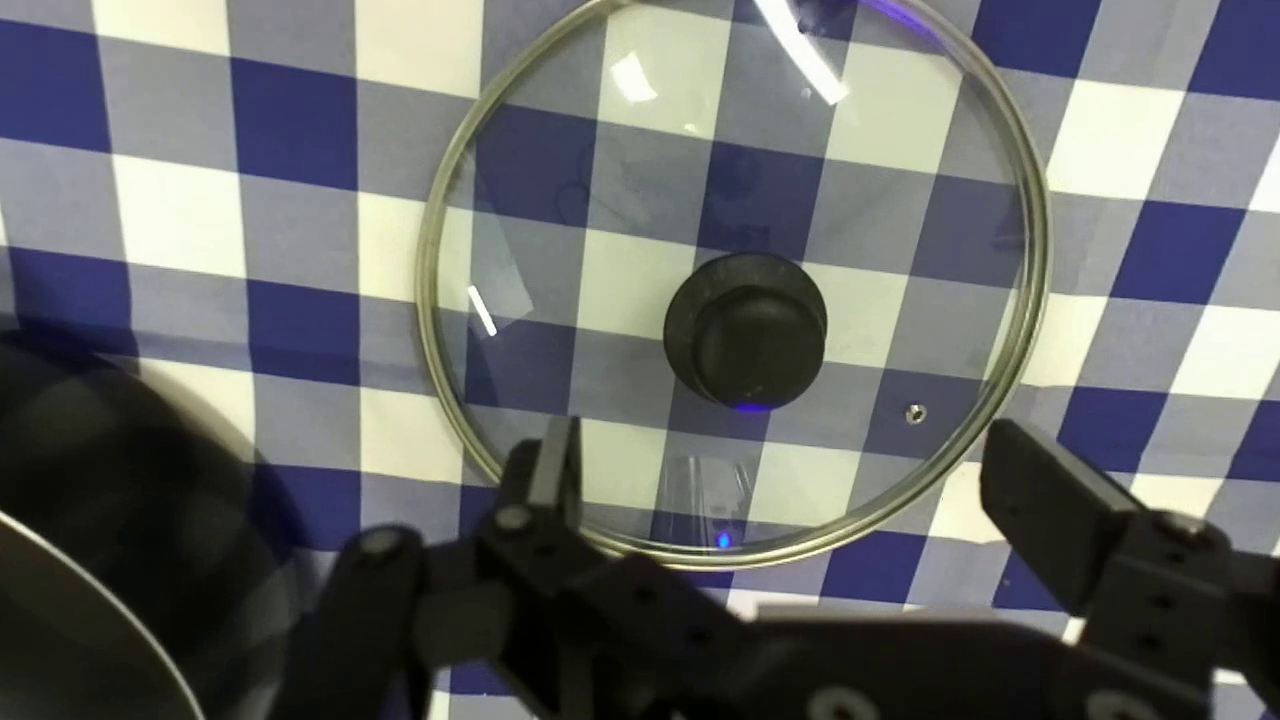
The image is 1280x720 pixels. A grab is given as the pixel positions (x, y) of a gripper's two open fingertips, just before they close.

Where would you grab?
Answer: [[824, 504], [847, 553]]

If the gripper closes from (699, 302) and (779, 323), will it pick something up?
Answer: No

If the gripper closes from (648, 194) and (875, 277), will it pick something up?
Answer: No

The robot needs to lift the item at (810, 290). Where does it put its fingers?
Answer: [[641, 367], [839, 268]]

